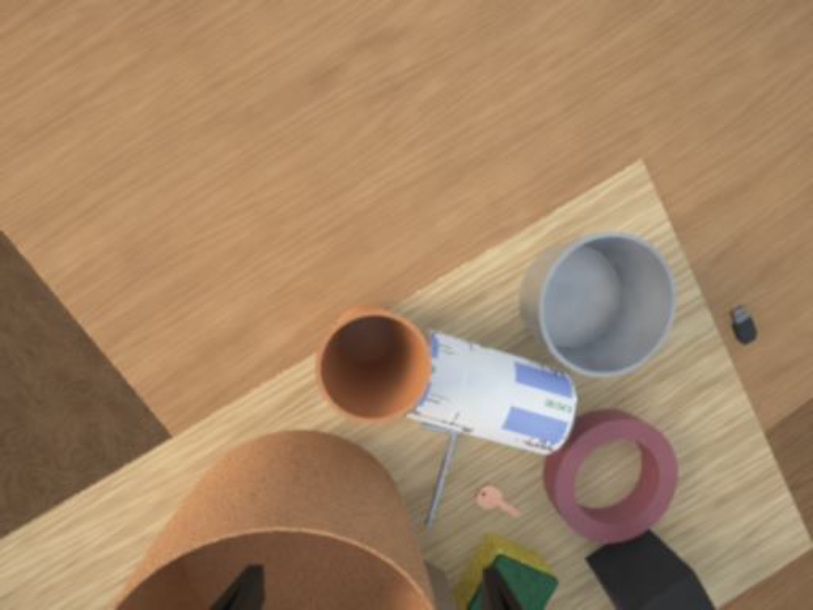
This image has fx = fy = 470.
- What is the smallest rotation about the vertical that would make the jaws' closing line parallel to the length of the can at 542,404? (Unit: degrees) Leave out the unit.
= 18
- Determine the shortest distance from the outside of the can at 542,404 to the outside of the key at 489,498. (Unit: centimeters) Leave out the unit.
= 5.5
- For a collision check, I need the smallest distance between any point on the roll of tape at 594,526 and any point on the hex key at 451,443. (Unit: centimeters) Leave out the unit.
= 8.3
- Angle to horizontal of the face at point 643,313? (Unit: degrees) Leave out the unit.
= 82
